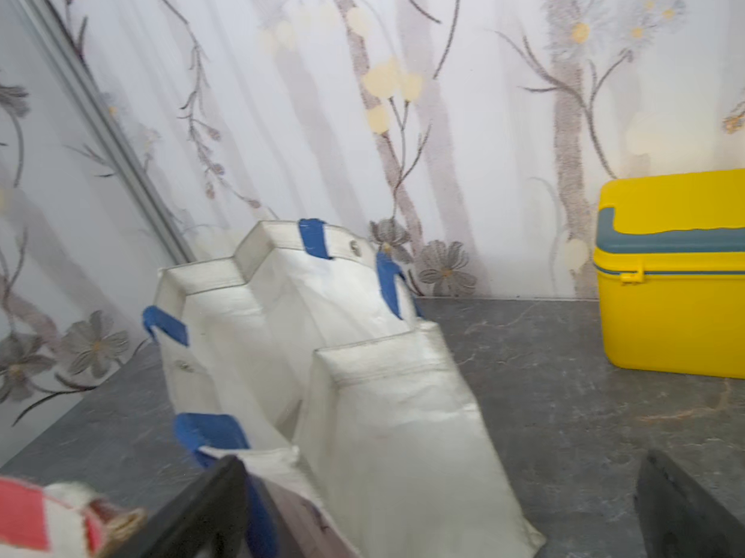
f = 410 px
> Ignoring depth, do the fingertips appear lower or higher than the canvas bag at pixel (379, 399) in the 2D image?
In the 2D image, the fingertips appear lower than the canvas bag at pixel (379, 399).
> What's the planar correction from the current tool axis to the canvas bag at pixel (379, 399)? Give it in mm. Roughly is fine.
You'd move 34 mm left and 95 mm down.
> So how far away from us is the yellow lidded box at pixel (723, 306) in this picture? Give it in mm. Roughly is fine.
Looks like 375 mm.
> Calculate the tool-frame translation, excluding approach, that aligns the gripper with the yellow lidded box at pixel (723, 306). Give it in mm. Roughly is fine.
You'd move 264 mm right and 123 mm down.
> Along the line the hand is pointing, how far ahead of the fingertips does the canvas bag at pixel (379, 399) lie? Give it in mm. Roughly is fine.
117 mm in the pointing direction.
